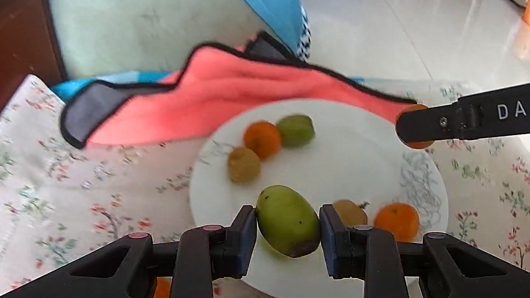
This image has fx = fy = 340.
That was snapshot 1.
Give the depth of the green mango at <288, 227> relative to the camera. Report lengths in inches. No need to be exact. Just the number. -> 5
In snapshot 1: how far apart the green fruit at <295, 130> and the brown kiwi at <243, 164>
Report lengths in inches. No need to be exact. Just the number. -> 2
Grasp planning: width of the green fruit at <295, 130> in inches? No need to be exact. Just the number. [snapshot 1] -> 1
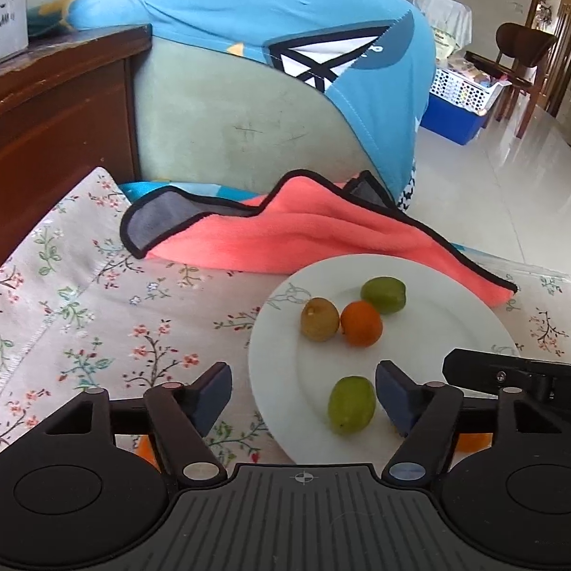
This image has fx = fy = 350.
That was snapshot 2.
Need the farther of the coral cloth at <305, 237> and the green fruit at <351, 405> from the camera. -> coral cloth
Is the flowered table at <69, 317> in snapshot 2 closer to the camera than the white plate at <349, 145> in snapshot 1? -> yes
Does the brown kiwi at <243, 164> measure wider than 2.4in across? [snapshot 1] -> no
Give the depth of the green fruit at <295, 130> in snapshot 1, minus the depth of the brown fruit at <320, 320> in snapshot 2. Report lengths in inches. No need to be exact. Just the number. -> 2
